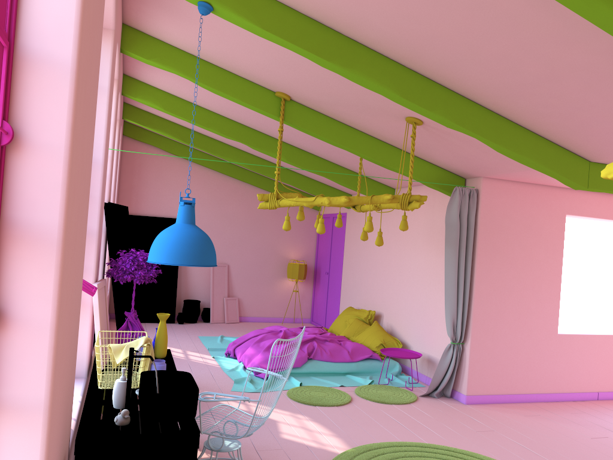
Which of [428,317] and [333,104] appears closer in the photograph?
[333,104]

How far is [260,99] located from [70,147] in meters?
4.58

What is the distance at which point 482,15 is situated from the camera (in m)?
3.51

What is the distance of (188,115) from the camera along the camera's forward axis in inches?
312

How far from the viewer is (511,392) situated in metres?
7.05

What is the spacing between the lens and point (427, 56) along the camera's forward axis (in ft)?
14.0

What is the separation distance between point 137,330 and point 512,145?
379 centimetres

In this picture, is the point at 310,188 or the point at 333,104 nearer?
the point at 333,104

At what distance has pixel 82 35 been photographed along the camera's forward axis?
187 centimetres

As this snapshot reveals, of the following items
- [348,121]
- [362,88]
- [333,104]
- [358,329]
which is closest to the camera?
[362,88]

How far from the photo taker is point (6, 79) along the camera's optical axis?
1733 millimetres

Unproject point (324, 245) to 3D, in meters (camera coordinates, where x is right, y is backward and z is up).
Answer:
(0.40, -12.10, -0.21)

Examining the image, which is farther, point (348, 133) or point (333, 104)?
point (348, 133)

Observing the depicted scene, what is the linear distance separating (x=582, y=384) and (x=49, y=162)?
7.72 m

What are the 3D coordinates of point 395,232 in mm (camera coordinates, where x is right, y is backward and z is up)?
(1503, -8913, 68)

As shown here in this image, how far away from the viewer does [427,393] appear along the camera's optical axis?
22.9 ft

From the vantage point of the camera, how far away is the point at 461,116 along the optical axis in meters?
4.75

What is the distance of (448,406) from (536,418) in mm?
1031

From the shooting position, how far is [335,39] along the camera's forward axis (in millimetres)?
4346

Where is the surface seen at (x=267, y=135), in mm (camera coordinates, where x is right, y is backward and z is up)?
(-614, -8307, 1571)

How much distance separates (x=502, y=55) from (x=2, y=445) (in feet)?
12.5

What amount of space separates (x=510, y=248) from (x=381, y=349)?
7.49 ft

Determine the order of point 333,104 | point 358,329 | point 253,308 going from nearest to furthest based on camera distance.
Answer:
point 333,104, point 358,329, point 253,308
